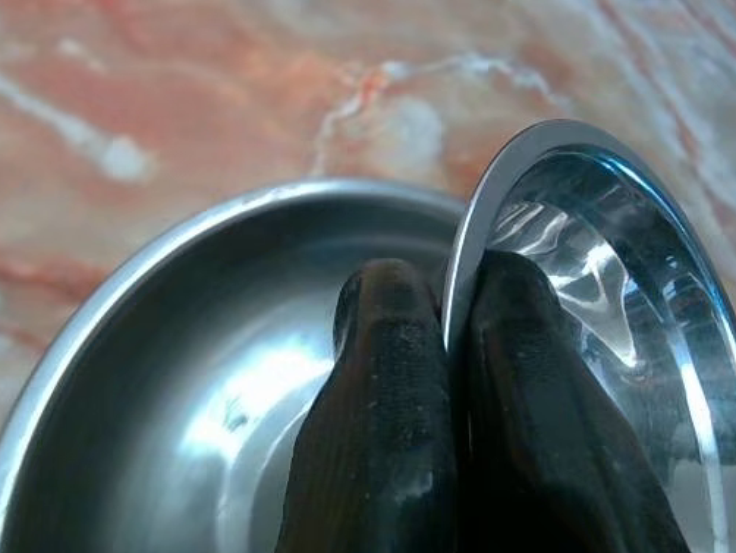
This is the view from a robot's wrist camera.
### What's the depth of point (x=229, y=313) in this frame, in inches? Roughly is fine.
7 inches

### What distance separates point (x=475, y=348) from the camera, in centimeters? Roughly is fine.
8 centimeters

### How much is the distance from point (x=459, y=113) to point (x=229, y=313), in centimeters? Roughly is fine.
16 centimeters

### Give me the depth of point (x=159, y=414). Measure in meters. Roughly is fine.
0.15 meters

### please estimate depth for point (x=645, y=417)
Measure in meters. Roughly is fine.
0.18 meters

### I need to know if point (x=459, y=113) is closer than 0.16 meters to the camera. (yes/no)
No

